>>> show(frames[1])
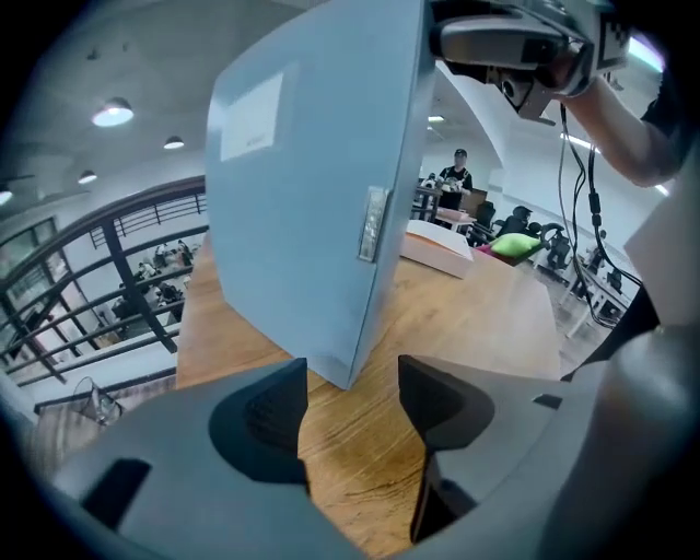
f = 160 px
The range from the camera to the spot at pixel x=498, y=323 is twenty-five centimetres.
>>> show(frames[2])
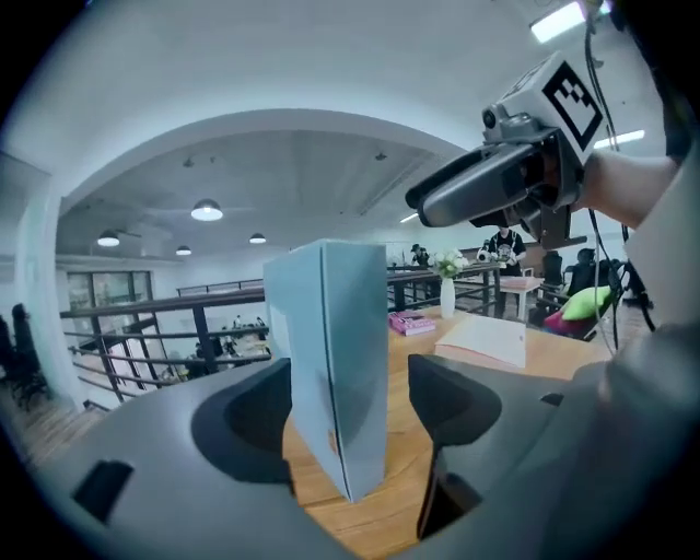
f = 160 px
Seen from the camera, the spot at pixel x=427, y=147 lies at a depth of one hundred twenty-one centimetres.
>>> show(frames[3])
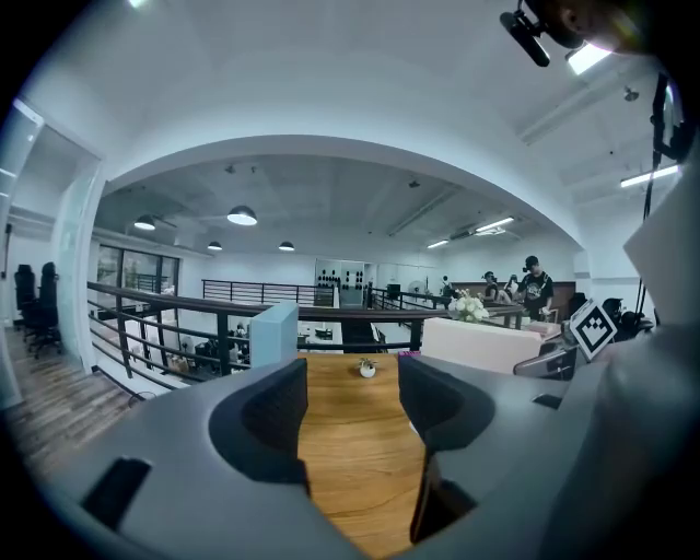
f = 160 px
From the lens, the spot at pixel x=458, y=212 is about four hundred fourteen centimetres away.
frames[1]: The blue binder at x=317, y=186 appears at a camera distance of nine centimetres.
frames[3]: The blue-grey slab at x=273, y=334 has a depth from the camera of twenty-seven centimetres.
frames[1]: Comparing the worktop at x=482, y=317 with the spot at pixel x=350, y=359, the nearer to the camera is the spot at pixel x=350, y=359.
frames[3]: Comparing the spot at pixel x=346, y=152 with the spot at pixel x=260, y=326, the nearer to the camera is the spot at pixel x=260, y=326.
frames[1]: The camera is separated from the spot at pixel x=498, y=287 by thirty-eight centimetres.
